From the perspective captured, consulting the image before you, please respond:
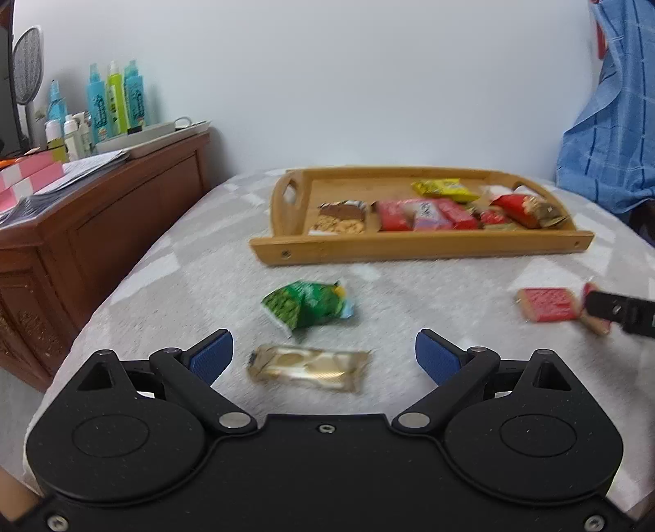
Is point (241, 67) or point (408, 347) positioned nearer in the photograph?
point (408, 347)

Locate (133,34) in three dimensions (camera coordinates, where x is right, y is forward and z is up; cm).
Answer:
(-50.2, 50.6, 58.1)

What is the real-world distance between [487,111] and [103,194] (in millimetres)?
769

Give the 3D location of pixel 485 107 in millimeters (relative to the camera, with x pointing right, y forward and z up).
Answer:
(376, 588, 357)

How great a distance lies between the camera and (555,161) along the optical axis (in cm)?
62.7

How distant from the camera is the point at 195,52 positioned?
1.809 feet

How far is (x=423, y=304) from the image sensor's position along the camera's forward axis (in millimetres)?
224

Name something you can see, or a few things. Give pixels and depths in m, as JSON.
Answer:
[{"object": "tray", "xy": [409, 243], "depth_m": 0.259}]

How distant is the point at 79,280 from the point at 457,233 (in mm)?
411

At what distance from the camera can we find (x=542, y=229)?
279mm

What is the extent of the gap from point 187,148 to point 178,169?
4.9 centimetres

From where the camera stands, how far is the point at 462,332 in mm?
197

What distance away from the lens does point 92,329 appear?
0.761 feet

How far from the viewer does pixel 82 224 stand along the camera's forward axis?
0.272 meters

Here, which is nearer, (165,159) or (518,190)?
(518,190)

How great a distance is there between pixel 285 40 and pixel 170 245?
1.670 feet

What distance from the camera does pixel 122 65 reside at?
0.547 metres
